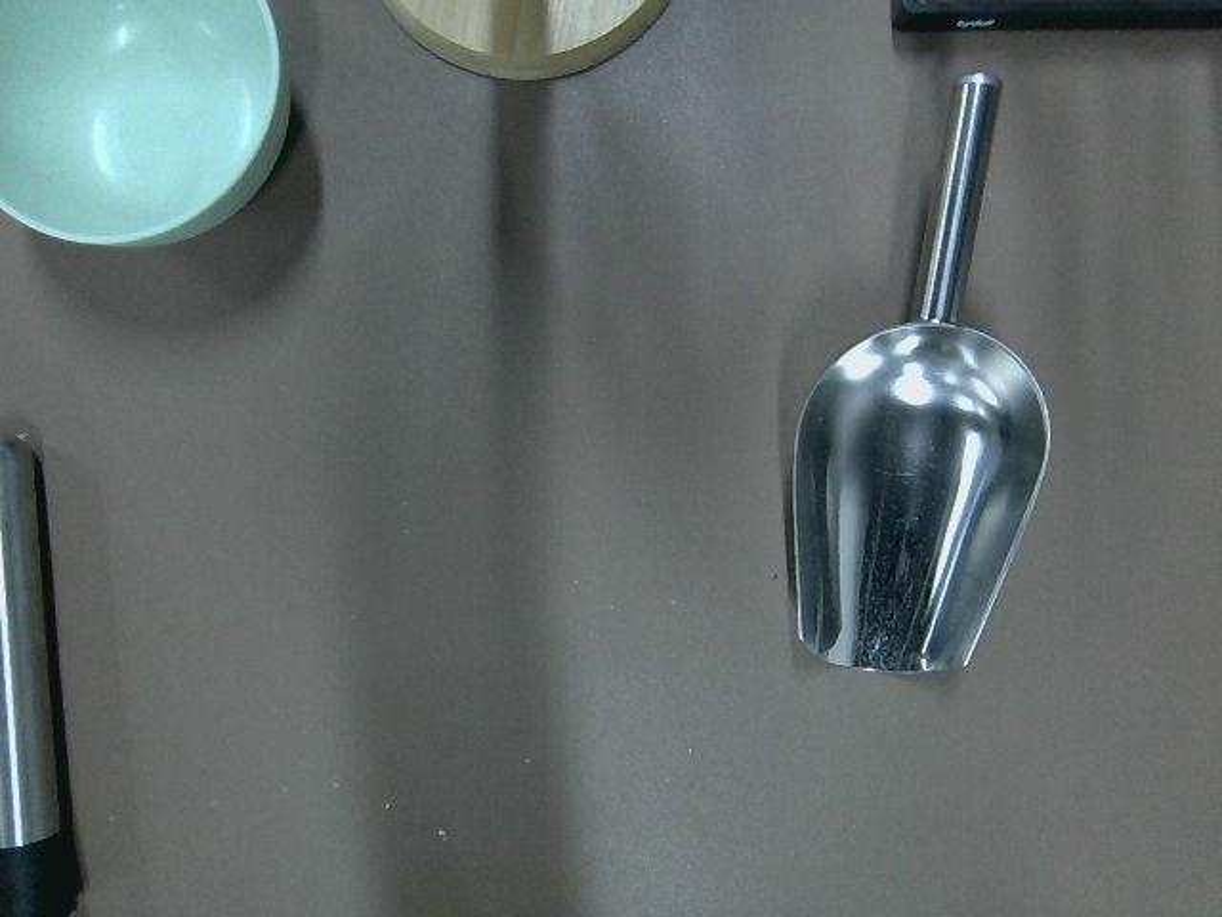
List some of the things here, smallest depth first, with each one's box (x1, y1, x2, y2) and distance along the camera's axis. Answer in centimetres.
- metal scoop: [794, 75, 1050, 672]; 35.1 cm
- silver metal cylinder: [0, 439, 61, 848]; 36.9 cm
- light green bowl: [0, 0, 288, 246]; 38.7 cm

